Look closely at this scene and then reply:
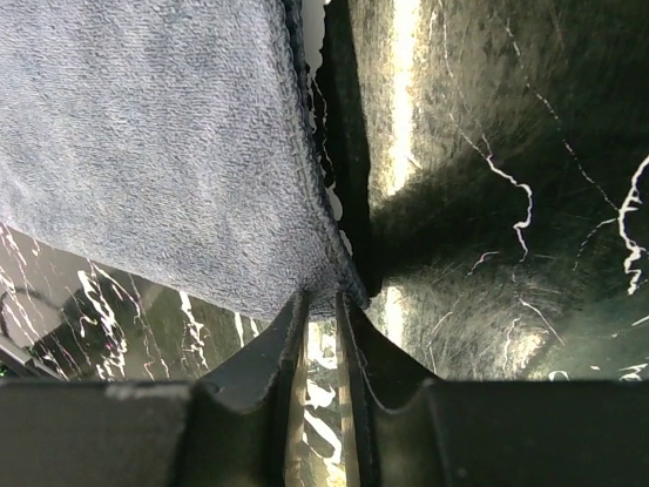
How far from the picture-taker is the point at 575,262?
0.11 meters

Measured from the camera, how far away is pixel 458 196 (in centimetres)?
11.7

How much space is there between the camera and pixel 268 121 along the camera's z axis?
0.13 metres

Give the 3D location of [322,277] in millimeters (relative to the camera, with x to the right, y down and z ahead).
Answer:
(-1, 11, 149)

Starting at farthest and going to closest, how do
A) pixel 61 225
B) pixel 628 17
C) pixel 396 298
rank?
pixel 61 225 → pixel 396 298 → pixel 628 17

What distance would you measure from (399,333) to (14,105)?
0.18 m

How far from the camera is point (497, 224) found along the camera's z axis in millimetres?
116

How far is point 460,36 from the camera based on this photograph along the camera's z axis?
9.7 cm

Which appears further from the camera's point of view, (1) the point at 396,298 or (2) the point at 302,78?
(1) the point at 396,298

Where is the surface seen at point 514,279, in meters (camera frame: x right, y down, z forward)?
(0.050, 0.010, 0.121)

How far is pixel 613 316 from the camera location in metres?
0.11

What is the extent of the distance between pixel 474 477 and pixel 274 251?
0.412ft

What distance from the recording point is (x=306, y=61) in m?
0.12

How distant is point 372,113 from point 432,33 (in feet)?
0.08

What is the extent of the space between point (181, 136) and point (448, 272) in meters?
0.09

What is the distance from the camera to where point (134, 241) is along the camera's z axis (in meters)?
0.19

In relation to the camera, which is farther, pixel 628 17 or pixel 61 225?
pixel 61 225

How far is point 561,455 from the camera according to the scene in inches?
1.19

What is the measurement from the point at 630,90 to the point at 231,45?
0.09 meters

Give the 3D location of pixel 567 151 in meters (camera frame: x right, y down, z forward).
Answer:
(0.052, -0.020, 0.097)

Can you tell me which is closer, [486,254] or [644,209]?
[644,209]

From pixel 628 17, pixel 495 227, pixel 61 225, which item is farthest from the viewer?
pixel 61 225

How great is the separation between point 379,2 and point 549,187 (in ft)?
0.19
